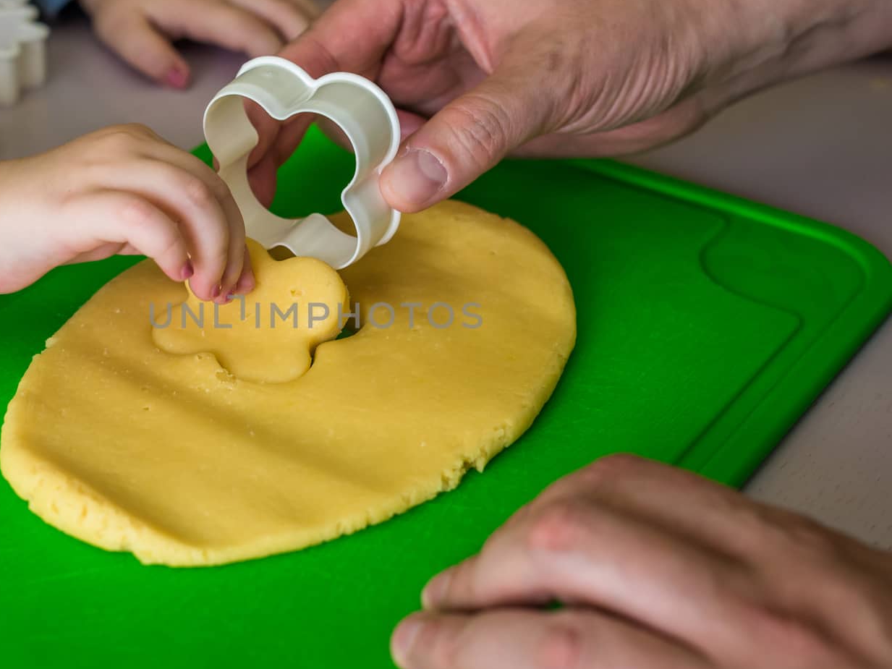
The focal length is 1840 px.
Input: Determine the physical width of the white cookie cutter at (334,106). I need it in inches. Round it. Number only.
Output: 3
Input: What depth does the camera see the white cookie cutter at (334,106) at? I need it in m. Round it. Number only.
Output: 0.58
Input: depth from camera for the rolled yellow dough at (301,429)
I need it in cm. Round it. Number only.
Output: 57
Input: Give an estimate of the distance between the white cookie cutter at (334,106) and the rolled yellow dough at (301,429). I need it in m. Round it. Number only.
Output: 0.10
